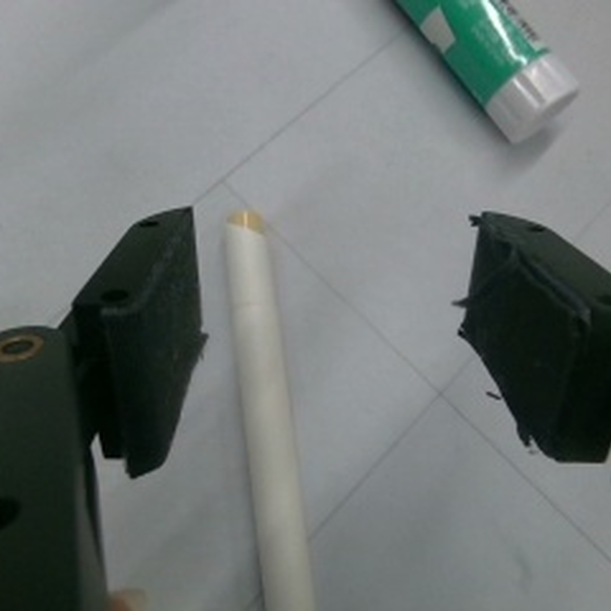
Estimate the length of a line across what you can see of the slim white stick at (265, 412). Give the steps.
True span ≈ 1.3 cm
Opposite edges: (242, 415), (290, 409)
Span in pixels = √((290 - 242)² + (415 - 409)²) = 48 px
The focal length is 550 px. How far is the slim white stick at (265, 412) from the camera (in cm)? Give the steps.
Distance from the camera = focal length · true span / span in pixels = 550 · 1.3 / 48 = 14.9 cm
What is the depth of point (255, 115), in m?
0.178
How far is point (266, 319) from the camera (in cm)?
15.4
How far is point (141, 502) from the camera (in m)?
0.144
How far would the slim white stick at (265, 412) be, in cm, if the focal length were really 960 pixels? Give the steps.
Distance from the camera = focal length · true span / span in pixels = 960 · 1.3 / 48 = 26.0 cm
